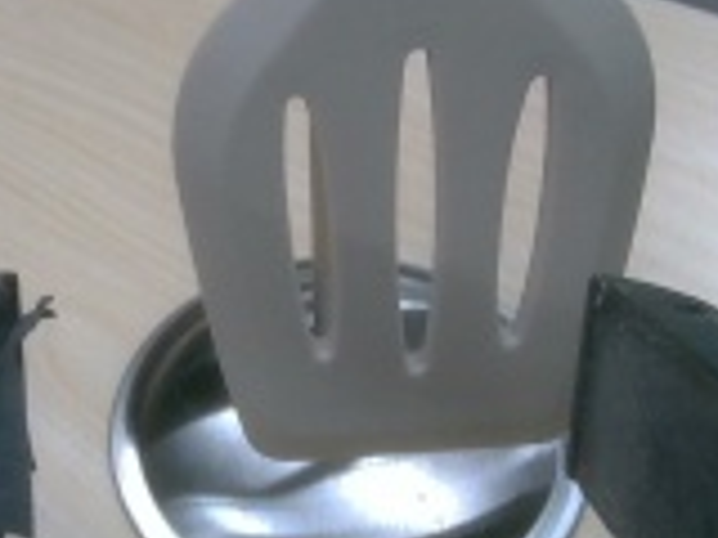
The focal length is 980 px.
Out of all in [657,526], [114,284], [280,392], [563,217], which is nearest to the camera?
[657,526]

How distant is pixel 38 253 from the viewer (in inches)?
14.13

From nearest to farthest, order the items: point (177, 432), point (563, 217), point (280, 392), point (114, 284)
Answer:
point (563, 217) → point (280, 392) → point (177, 432) → point (114, 284)

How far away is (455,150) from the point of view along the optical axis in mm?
148

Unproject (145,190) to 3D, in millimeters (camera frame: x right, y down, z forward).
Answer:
(-87, -32, 387)

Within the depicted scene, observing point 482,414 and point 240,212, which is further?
point 482,414

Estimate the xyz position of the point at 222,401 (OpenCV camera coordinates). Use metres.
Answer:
(-0.044, 0.042, 0.306)

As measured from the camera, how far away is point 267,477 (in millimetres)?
287

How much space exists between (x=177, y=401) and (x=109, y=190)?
0.118 meters

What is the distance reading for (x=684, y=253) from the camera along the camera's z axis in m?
0.373

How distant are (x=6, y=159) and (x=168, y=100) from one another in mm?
78

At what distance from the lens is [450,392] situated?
0.170m

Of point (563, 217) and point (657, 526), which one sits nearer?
point (657, 526)

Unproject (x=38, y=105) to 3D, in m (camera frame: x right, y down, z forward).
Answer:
(-0.146, -0.074, 0.427)

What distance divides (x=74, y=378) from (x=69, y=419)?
1.6 centimetres

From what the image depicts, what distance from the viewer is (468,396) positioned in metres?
0.171

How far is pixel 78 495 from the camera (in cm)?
28.6

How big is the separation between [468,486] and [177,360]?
0.328ft

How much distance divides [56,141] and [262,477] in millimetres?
198

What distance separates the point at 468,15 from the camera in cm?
14.0

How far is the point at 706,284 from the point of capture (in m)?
0.362

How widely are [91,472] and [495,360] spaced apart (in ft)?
0.557

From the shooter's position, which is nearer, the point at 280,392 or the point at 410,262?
the point at 280,392
